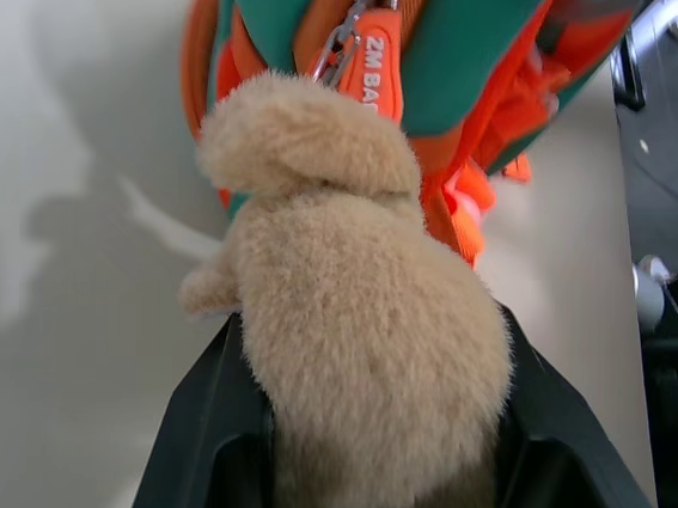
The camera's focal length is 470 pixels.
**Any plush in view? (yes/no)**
Yes.

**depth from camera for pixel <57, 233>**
17.0 centimetres.

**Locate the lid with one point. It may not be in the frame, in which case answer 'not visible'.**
not visible

